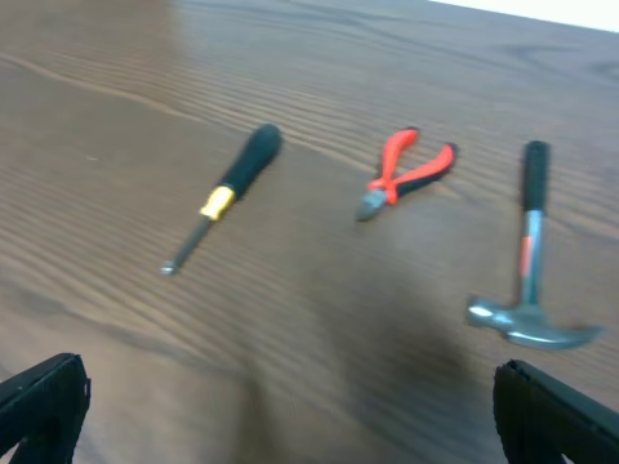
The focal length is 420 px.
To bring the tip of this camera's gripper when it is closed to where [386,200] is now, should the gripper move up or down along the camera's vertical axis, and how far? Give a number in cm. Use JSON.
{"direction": "up", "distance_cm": 5.6}

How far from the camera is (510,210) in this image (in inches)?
11.92

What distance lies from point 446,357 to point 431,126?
212 millimetres

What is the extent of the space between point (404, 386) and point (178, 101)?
315 millimetres

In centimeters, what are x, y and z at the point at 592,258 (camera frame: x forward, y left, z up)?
(27.7, -18.3, -1.7)

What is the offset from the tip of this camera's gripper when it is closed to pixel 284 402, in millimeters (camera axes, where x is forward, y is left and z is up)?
(118, 8, -54)

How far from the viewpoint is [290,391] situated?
217 millimetres

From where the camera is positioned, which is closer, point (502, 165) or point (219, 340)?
point (219, 340)

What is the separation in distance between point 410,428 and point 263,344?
0.284ft

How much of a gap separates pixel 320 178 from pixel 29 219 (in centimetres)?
21.4

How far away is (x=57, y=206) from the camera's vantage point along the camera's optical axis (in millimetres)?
299

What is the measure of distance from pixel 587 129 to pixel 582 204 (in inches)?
3.94

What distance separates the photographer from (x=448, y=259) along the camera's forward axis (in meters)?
0.274

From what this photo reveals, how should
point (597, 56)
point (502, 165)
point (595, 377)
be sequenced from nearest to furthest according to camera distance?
point (595, 377)
point (502, 165)
point (597, 56)

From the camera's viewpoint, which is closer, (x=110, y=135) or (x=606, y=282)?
(x=606, y=282)

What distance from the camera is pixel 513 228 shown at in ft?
0.958

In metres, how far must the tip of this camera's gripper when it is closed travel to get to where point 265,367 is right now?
0.137

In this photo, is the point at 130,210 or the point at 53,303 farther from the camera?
the point at 130,210

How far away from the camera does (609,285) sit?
26.3 cm

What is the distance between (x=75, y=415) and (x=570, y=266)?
285mm

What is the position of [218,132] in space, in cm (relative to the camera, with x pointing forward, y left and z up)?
(35.9, 7.9, 8.6)

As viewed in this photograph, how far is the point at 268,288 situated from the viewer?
25.7 centimetres

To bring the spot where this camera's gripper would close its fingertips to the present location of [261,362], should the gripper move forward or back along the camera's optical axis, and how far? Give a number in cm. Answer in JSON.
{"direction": "forward", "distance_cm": 13.1}

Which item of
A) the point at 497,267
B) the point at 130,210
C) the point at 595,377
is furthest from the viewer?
the point at 130,210

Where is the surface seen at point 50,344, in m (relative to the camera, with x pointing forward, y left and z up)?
(0.230, 0.147, -0.064)

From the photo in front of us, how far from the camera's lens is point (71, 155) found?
33.6cm

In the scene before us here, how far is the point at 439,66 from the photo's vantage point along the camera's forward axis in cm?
43.5
